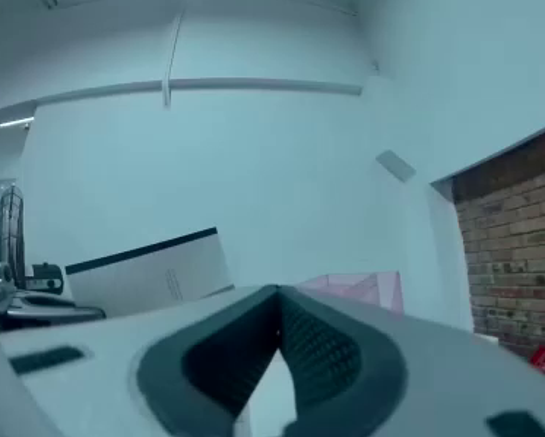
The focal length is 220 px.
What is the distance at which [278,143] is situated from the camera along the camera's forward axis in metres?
1.108

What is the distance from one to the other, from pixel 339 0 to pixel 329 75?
0.908m

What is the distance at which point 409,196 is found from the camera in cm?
110.6

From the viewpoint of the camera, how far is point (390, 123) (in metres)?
1.040

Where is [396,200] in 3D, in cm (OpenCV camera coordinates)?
(70.6, -8.4, 114.1)

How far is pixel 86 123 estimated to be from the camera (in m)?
0.999

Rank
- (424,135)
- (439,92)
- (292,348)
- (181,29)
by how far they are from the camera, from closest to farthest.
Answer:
(292,348), (439,92), (424,135), (181,29)

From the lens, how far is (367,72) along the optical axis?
1.186 metres

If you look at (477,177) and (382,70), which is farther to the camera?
(382,70)

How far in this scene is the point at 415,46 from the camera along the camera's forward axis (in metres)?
0.830

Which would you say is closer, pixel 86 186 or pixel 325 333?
pixel 325 333

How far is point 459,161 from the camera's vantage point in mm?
777

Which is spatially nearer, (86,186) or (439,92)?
(439,92)

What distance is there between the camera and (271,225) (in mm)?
1046

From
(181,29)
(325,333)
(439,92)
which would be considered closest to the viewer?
(325,333)

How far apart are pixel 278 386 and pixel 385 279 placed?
528 millimetres

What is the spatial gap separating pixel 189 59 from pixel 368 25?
52.06 inches

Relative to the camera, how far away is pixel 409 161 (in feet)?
3.332

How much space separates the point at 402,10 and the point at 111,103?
1836 millimetres

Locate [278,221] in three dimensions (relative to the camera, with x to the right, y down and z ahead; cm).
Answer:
(2.7, 1.5, 105.3)

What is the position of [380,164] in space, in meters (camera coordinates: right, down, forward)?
(0.631, -0.303, 1.162)

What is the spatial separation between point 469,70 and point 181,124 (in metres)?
1.418

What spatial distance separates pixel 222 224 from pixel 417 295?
1.102 metres
